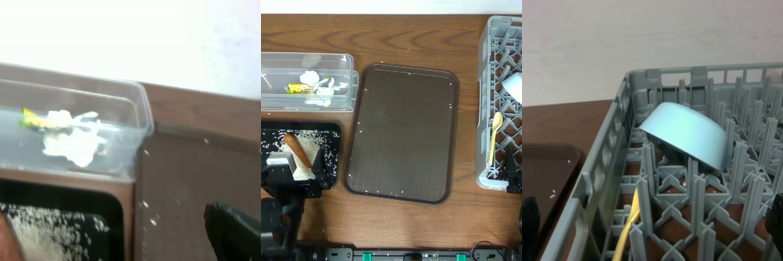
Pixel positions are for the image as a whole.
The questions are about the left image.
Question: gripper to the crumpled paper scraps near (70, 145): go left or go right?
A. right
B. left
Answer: B.

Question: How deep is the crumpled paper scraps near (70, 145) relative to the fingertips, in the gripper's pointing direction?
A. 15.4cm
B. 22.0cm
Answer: B.

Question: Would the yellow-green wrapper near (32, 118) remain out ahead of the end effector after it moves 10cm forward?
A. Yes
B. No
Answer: A.

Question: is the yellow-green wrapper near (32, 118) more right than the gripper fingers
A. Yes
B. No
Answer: B.

